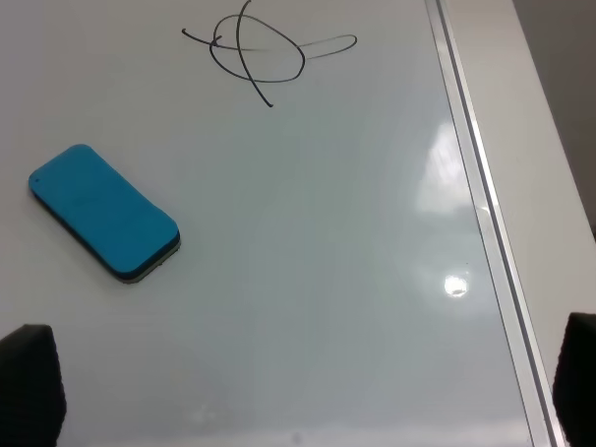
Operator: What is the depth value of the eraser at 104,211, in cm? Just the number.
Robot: 39.5
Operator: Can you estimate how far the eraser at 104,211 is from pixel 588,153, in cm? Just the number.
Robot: 77.6
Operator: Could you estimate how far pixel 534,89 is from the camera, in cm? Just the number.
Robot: 50.6
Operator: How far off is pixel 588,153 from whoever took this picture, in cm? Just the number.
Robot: 91.3
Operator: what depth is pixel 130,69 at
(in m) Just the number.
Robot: 0.486
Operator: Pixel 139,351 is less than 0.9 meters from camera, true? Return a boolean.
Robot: True
